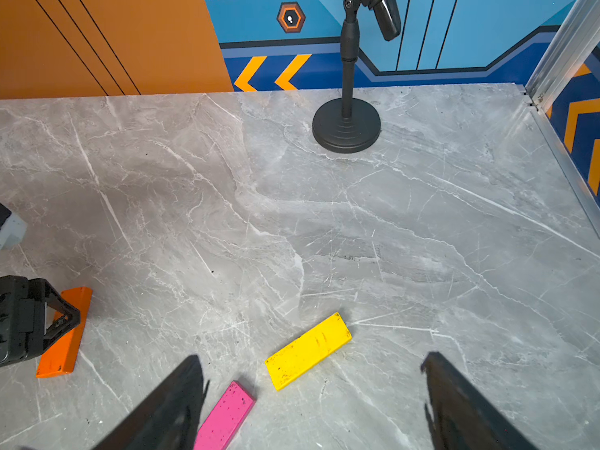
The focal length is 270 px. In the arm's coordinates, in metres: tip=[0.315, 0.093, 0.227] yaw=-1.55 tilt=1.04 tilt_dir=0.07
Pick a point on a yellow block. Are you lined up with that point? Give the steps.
Yellow block: pixel (289, 364)
Going straight down, the gripper lands at: (332, 392)
Error right in the picture ≈ -0.044 m
Error up in the picture ≈ 0.022 m
Picture right, in the arm's axes = (cos(yaw), sin(yaw)) = (cos(-1.55), sin(-1.55)) = (0.021, -1.000)
Picture up, in the arm's axes = (-sin(yaw), cos(yaw)) = (1.000, 0.021)
Move = error right × picture right + error up × picture up = -0.044 × (0.021, -1.000) + 0.022 × (1.000, 0.021) = (0.021, 0.044) m
Target = tip + move = (0.315, 0.093) + (0.021, 0.044) = (0.336, 0.137) m
Distance to move = √(0.021² + 0.044²) = 0.049 m
Lined up (within 0.02 m)? 0.049 ≥ 0.02, so no
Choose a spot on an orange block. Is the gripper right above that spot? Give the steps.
Orange block: pixel (58, 358)
Going straight down, the gripper lands at: (332, 392)
Error right in the picture ≈ -0.297 m
Error up in the picture ≈ 0.025 m
Picture right, in the arm's axes = (cos(yaw), sin(yaw)) = (cos(-1.55), sin(-1.55)) = (0.021, -1.000)
Picture up, in the arm's axes = (-sin(yaw), cos(yaw)) = (1.000, 0.021)
Move = error right × picture right + error up × picture up = -0.297 × (0.021, -1.000) + 0.025 × (1.000, 0.021) = (0.019, 0.298) m
Target = tip + move = (0.315, 0.093) + (0.019, 0.298) = (0.334, 0.391) m
Distance to move = √(0.019² + 0.298²) = 0.299 m
Lined up (within 0.02 m)? 0.299 ≥ 0.02, so no
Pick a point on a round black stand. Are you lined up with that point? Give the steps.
Round black stand: pixel (345, 135)
Going straight down, the gripper lands at: (332, 392)
Error right in the picture ≈ 0.030 m
Error up in the picture ≈ 0.324 m
Picture right, in the arm's axes = (cos(yaw), sin(yaw)) = (cos(-1.55), sin(-1.55)) = (0.021, -1.000)
Picture up, in the arm's axes = (-sin(yaw), cos(yaw)) = (1.000, 0.021)
Move = error right × picture right + error up × picture up = 0.030 × (0.021, -1.000) + 0.324 × (1.000, 0.021) = (0.325, -0.023) m
Target = tip + move = (0.315, 0.093) + (0.325, -0.023) = (0.640, 0.070) m
Distance to move = √(0.325² + (-0.023)²) = 0.326 m
Lined up (within 0.02 m)? 0.326 ≥ 0.02, so no
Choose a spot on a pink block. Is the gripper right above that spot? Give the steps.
Pink block: pixel (219, 427)
Going straight down, the gripper lands at: (332, 392)
Error right in the picture ≈ -0.107 m
Error up in the picture ≈ -0.029 m
Picture right, in the arm's axes = (cos(yaw), sin(yaw)) = (cos(-1.55), sin(-1.55)) = (0.021, -1.000)
Picture up, in the arm's axes = (-sin(yaw), cos(yaw)) = (1.000, 0.021)
Move = error right × picture right + error up × picture up = -0.107 × (0.021, -1.000) + (-0.029) × (1.000, 0.021) = (-0.031, 0.106) m
Target = tip + move = (0.315, 0.093) + (-0.031, 0.106) = (0.284, 0.199) m
Distance to move = √((-0.031)² + 0.106²) = 0.110 m
Lined up (within 0.02 m)? 0.110 ≥ 0.02, so no
